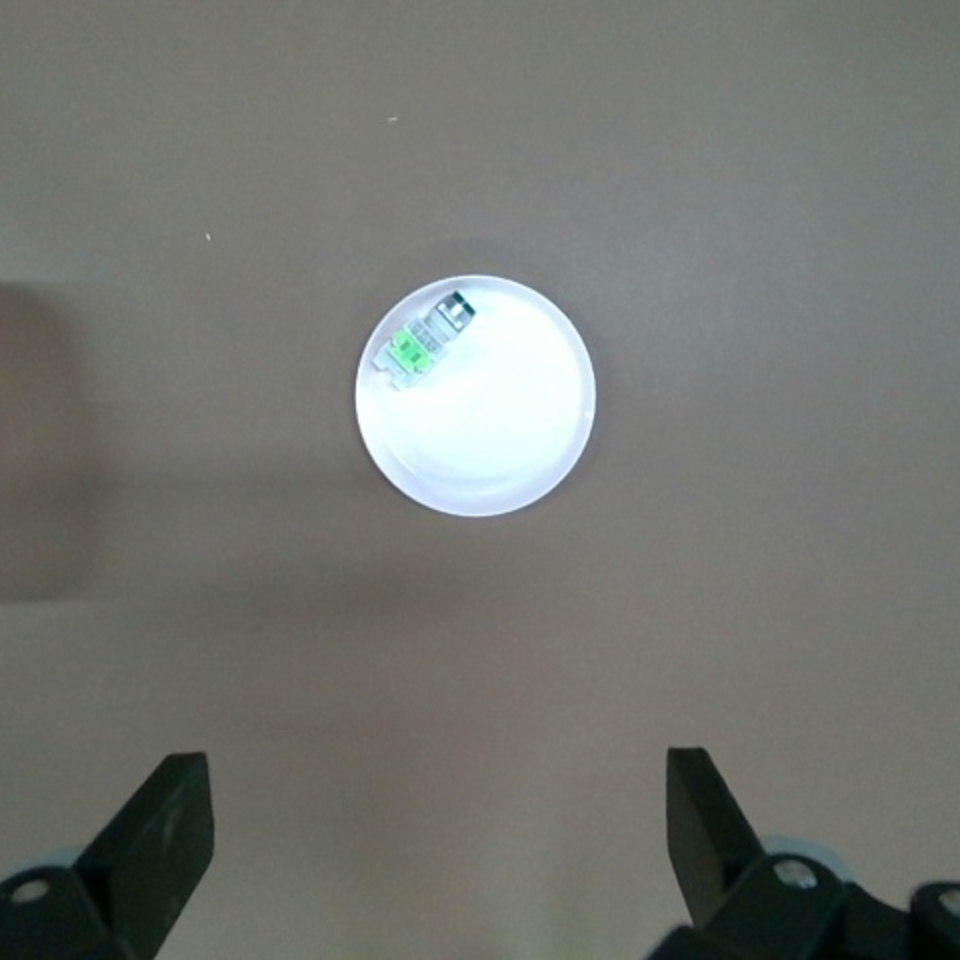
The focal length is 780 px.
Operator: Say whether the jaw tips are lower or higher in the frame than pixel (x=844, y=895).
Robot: Higher.
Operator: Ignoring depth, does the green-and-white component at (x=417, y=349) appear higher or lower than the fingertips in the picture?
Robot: Higher.
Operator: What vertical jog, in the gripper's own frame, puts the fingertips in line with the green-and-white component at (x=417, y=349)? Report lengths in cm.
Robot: 11.1 cm up.
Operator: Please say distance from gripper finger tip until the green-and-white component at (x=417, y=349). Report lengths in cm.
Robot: 44.4 cm.
